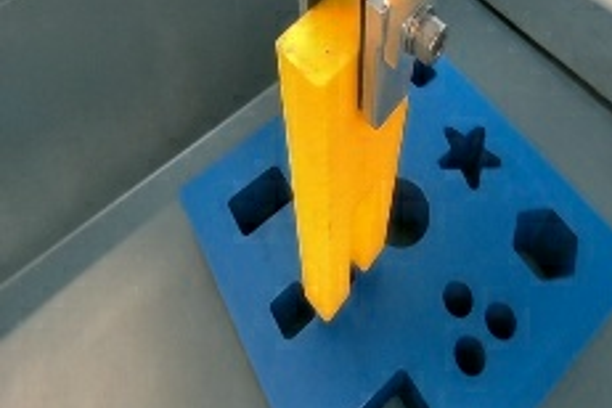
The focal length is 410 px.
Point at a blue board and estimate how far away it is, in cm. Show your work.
Pixel: (494, 276)
Opposite edges: (252, 360), (591, 209)
Size in pixels = √((591 - 252)² + (360 - 209)²) = 371 px
Actual size ≈ 23.6 cm
Distance from the camera = focal length × actual size / size in pixels = 410 × 23.6 / 371 = 26.1 cm
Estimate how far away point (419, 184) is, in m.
0.297
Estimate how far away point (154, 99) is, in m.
0.355
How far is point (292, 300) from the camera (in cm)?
28.0
